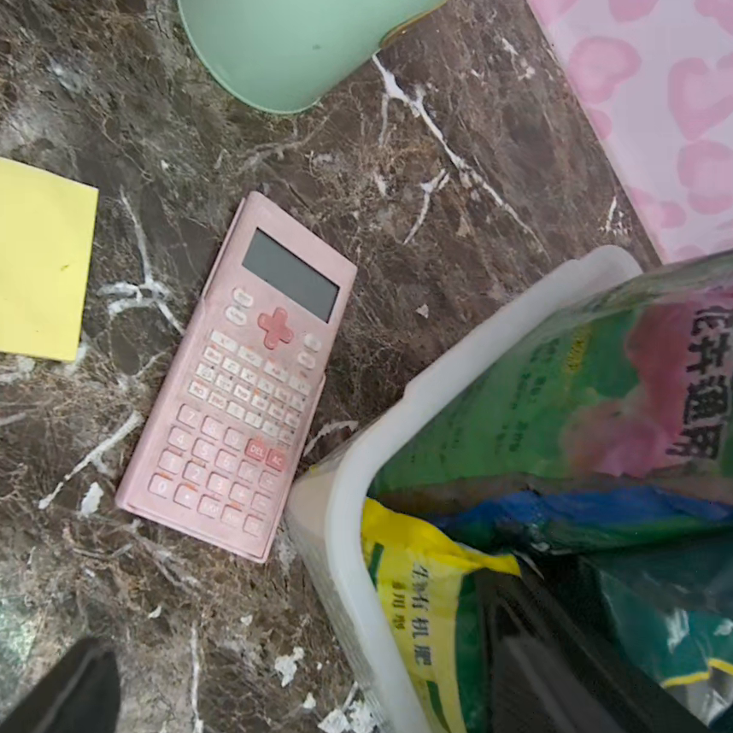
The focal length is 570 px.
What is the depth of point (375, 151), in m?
0.37
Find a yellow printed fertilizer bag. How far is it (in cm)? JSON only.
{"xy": [419, 566], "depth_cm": 21.4}
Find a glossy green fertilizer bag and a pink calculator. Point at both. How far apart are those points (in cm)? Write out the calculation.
Glossy green fertilizer bag: at (715, 395), depth ≈ 17.1 cm
Pink calculator: at (219, 448), depth ≈ 27.4 cm
Offset in the image plane ≈ 16.7 cm
Depth offset = 27.4 - 17.1 = 10.3 cm
Straight-line distance = √(offset in the image plane² + depth offset²) = √(16.7² + 10.3²) = 19.6 cm
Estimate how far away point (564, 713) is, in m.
0.08
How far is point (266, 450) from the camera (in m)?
0.29
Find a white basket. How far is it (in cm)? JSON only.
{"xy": [328, 495], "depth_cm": 20.7}
